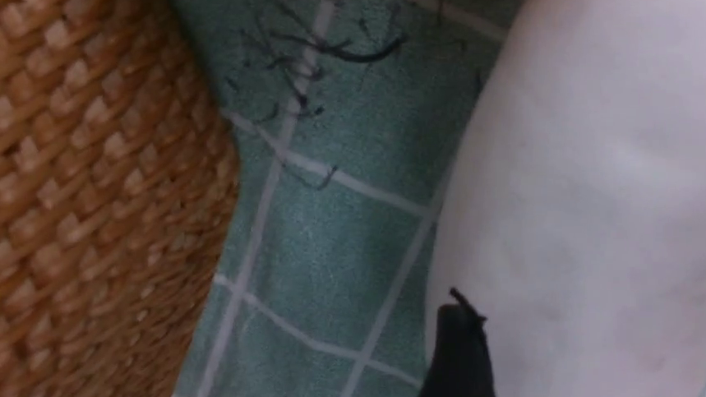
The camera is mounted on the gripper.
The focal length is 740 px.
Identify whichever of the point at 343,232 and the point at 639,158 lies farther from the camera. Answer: The point at 343,232
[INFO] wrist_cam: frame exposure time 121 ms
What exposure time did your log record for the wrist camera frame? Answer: The log recorded an exposure time of 121 ms.
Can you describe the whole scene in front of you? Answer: A brown woven object, like a basket, fills the left side, and a large smooth white object fills the right. Between them is a teal surface with pale crossing lines and some thin, dark, curled strands on it. A dark tip pokes in from the bottom edge, in front of the white object.
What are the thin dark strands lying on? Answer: The thin dark strands are lying on a teal surface with pale crossing lines.
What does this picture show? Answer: It shows a close view of a brown woven object and a smooth white object on a teal surface with pale lines and a few dark strands.
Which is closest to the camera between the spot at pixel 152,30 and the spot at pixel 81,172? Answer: The spot at pixel 81,172
